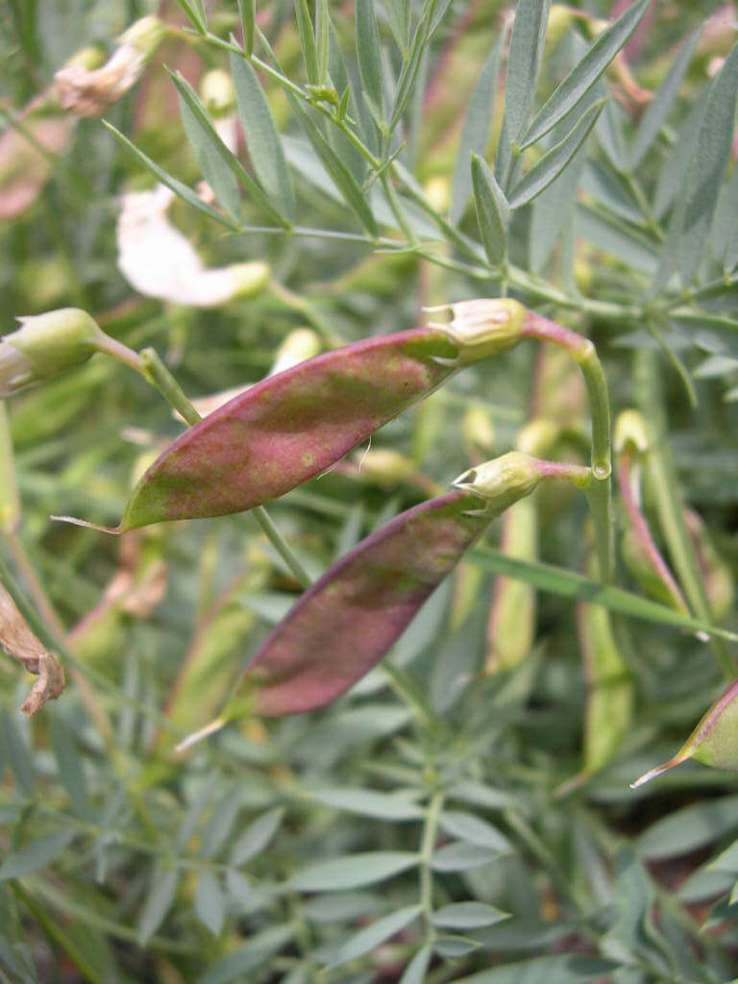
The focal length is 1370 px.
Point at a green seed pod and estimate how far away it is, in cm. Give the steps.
Pixel: (634, 517)
Opposite edges: (623, 412), (658, 600)
Size in the image = √((658 - 623)² + (600 - 412)²) = 191 px
Physical size ≈ 1.4 cm
Depth = focal length · physical size / size in the image = 1370 · 1.4 / 191 = 10.0 cm
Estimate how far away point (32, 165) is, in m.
0.131
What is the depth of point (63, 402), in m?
0.147
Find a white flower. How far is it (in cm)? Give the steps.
Pixel: (174, 258)
Opposite edges: (119, 220), (251, 293)
Size in the image = √((251 - 119)² + (293 - 220)²) = 151 px
Physical size ≈ 1.2 cm
Depth = focal length · physical size / size in the image = 1370 · 1.2 / 151 = 10.9 cm
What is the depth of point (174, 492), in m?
0.080
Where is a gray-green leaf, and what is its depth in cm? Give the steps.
Pixel: (476, 130)
Opposite edges: (452, 220), (503, 30)
Size in the image = √((503 - 452)² + (220 - 30)²) = 197 px
Physical size ≈ 1.4 cm
Depth = focal length · physical size / size in the image = 1370 · 1.4 / 197 = 9.7 cm
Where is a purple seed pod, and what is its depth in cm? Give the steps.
Pixel: (310, 416)
Opposite edges: (115, 531), (523, 307)
Size in the image = √((523 - 115)² + (531 - 307)²) = 465 px
Physical size ≈ 2.7 cm
Depth = focal length · physical size / size in the image = 1370 · 2.7 / 465 = 8.0 cm
